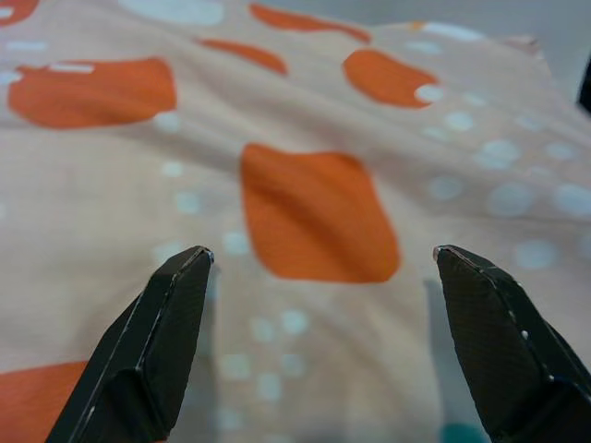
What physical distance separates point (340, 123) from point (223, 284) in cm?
7.2

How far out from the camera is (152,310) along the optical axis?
3.04 inches

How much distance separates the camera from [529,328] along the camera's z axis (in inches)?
2.88

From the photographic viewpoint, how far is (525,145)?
0.148m

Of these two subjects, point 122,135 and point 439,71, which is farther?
point 439,71

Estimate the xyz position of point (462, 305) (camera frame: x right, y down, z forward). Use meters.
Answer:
(0.041, 0.022, 0.096)

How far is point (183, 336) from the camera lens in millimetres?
87

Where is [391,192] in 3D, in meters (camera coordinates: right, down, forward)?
(0.032, -0.010, 0.134)

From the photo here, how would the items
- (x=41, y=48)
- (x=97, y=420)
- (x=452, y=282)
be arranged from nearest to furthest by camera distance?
(x=97, y=420), (x=452, y=282), (x=41, y=48)

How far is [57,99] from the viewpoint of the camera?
128mm

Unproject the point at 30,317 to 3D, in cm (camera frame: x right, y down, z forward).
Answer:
(-7.4, 2.7, 10.2)

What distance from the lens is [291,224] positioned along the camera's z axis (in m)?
0.125

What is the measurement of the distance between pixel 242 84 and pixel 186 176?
43 millimetres

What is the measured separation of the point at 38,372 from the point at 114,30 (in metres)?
0.127

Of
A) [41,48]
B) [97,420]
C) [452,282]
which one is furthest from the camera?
[41,48]

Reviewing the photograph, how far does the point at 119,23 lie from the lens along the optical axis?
0.499ft

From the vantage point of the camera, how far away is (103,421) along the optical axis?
6.4cm

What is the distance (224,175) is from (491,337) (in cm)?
9.1

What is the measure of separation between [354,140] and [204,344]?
0.087 metres

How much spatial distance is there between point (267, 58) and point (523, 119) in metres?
0.111

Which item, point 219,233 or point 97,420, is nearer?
point 97,420

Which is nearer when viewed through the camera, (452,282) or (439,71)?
(452,282)

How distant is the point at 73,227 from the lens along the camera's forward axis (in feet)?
0.368
